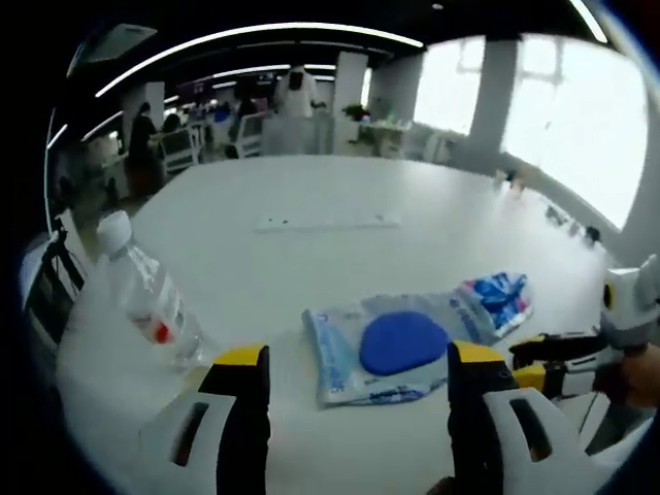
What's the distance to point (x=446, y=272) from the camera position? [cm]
35.0 cm
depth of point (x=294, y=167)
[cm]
71.5 cm
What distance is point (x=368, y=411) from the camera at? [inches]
6.8 in
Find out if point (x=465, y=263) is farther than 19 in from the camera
No
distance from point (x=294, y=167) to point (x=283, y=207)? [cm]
32.1 cm
